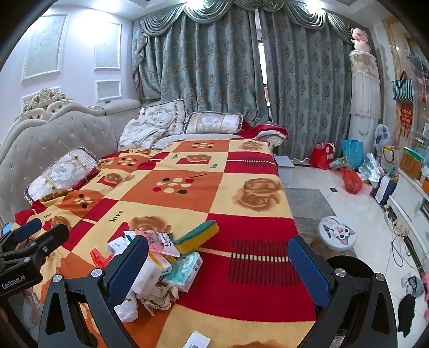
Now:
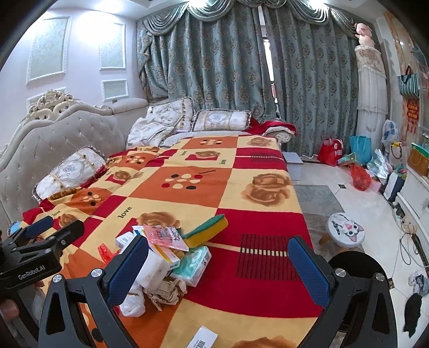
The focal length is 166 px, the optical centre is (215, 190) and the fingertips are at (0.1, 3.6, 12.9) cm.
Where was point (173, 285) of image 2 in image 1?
[165, 290]
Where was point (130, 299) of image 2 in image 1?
[123, 304]
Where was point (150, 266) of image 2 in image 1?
[142, 272]
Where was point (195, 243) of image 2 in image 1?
[186, 248]
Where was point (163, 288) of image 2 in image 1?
[155, 294]
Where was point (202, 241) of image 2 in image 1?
[193, 247]
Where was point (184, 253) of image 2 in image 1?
[175, 259]
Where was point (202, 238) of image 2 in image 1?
[193, 243]
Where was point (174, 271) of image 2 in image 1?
[166, 277]
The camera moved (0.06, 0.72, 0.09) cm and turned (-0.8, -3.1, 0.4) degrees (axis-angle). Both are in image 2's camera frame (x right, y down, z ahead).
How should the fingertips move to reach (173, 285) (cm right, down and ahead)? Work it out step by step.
Match in image 1: (165, 290)
Lens distortion: too large to triangulate
Estimated depth ≈ 22.6 cm
Right of the camera ≈ -6.7 cm
Down from the camera ≈ 15.1 cm
From the fingertips = (right, down, depth) − fingertips = (-6.7, 15.1, 22.6) − (0.1, 3.6, 12.9) = (-6.8, 11.5, 9.7) cm
Between the fingers? no
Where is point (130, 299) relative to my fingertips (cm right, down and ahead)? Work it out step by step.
Match in image 1: (123, 304)
Lens distortion: too large to triangulate
Estimated depth ≈ 19.2 cm
Right of the camera ≈ -13.3 cm
Down from the camera ≈ 17.1 cm
From the fingertips = (right, down, depth) − fingertips = (-13.3, 17.1, 19.2) − (0.1, 3.6, 12.9) = (-13.4, 13.5, 6.3) cm
Between the fingers? no
